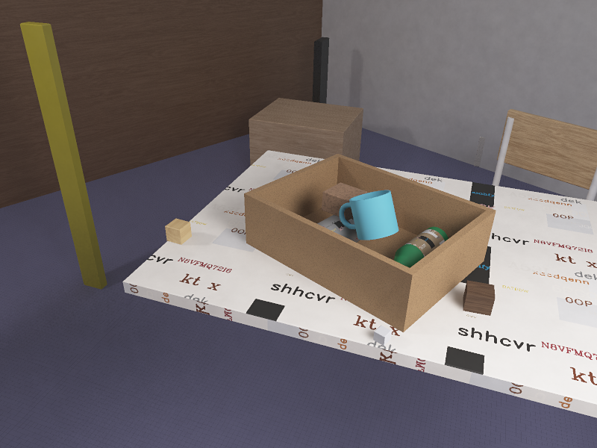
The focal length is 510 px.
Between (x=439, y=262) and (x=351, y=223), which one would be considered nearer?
(x=439, y=262)

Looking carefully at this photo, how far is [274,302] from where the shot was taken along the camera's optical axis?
92.4cm

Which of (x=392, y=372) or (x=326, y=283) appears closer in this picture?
(x=326, y=283)

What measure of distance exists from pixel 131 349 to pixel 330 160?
4.337 feet

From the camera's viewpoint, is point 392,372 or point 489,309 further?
point 392,372

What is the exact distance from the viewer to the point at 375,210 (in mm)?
938

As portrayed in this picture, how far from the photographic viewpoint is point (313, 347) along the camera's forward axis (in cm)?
208.2

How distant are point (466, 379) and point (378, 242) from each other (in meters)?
0.376

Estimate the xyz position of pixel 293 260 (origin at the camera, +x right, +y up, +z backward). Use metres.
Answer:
(-0.010, -0.073, -1.002)

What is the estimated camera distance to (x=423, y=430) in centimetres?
174.7

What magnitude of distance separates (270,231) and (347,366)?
3.751ft

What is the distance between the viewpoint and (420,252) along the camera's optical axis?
3.201 ft

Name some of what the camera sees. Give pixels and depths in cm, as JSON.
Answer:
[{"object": "box", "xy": [339, 198], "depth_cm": 102.0}, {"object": "block", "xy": [382, 335], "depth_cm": 82.5}, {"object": "mug", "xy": [372, 215], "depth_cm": 94.1}]

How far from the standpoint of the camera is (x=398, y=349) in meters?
0.828

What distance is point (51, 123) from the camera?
199.7cm

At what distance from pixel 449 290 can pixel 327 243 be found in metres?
0.253

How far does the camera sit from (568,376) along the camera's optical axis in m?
0.782

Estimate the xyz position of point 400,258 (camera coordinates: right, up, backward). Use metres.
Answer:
(0.194, -0.066, -0.968)
